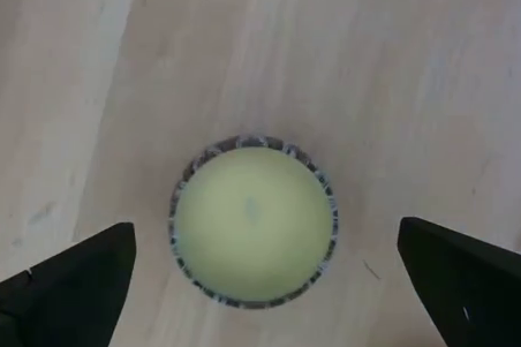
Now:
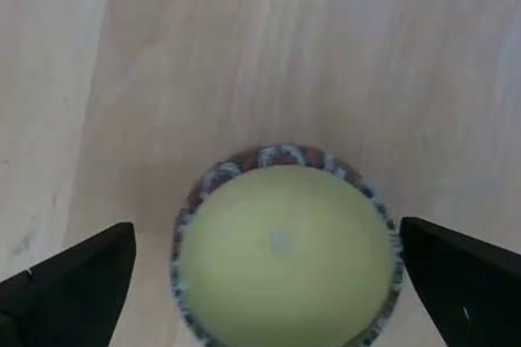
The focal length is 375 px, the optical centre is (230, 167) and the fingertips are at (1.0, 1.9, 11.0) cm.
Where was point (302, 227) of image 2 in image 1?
[267, 194]
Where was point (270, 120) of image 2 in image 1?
[245, 117]
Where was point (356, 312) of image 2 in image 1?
[306, 259]
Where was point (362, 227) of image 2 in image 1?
[308, 194]
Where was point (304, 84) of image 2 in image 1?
[273, 90]
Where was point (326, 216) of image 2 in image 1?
[280, 184]
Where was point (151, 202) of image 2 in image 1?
[150, 182]
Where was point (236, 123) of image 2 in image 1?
[219, 120]
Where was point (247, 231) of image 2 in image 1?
[222, 194]
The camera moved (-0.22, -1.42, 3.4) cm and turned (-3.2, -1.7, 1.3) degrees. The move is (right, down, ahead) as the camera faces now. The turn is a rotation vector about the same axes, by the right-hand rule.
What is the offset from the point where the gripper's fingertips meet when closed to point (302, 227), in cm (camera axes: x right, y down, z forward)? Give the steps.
Match in image 1: (267, 194)
Lens distortion: small
Without the rotation = (267, 194) rotated by (3.2, 1.7, -1.3) degrees = (279, 172)
Disparity in y = 172 - 227 = -55 px
Pixels from centre = 172 - 167 = 5 px
Depth = (focal length * move down - pixels from centre * move ahead) / disparity = (375 * (-1.42) - 5 * 3.4) / (-55) = (-532.5 - 17) / (-55) = -549.5 / (-55) = 10.0 cm
Right of the camera = (x - centre x) * depth / focal length = (302 - 230) * 10.0 / 375 = 1.9 cm
Down from the camera = (y - centre y) * depth / focal length = (227 - 167) * 10.0 / 375 = 1.6 cm
Offset = (right, down, depth) - fingertips = (1.9, 1.6, 10.0) - (1.0, 1.9, 11.0) = (0.9, -0.3, -1.0) cm
Between the fingers? yes
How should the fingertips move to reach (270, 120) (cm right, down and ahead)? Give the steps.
Match in image 1: (245, 117)
Lens distortion: small
Without the rotation = (245, 117) rotated by (3.2, 1.7, -1.3) degrees = (255, 95)
Disparity in y = 95 - 120 = -25 px
Pixels from centre = 95 - 167 = -72 px
Depth = (focal length * move down - pixels from centre * move ahead) / disparity = (375 * (-1.42) - (-72) * 3.4) / (-25) = (-532.5 - (-244.8)) / (-25) = -287.7 / (-25) = 11.5 cm
Right of the camera = (x - centre x) * depth / focal length = (270 - 230) * 11.5 / 375 = 1.2 cm
Down from the camera = (y - centre y) * depth / focal length = (120 - 167) * 11.5 / 375 = -1.4 cm
Offset = (right, down, depth) - fingertips = (1.2, -1.4, 11.5) - (1.0, 1.9, 11.0) = (0.2, -3.3, 0.5) cm
Between the fingers? no
